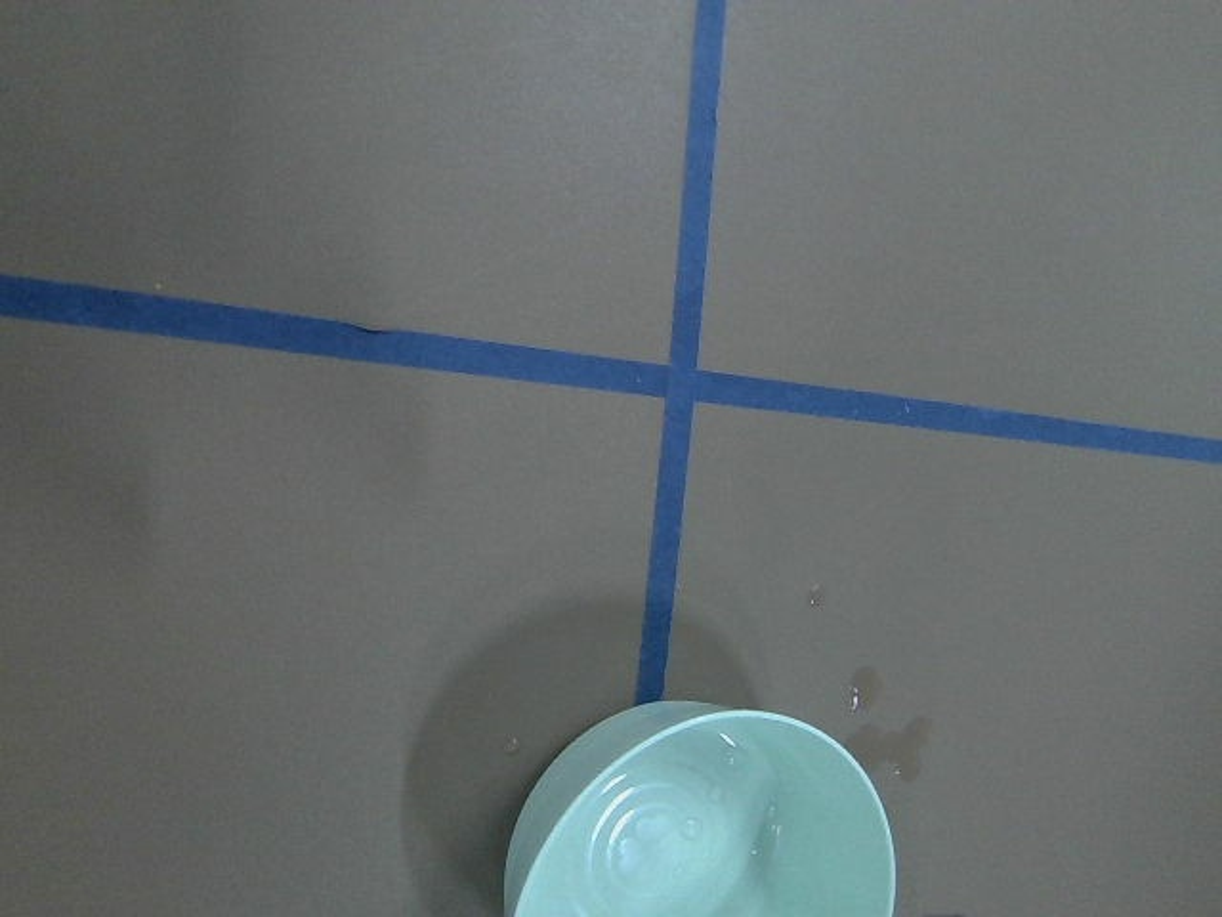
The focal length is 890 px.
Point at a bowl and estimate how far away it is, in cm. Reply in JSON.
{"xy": [694, 810], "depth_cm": 28.6}
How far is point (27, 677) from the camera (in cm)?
22.1
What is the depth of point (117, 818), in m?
0.230
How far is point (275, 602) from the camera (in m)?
0.240
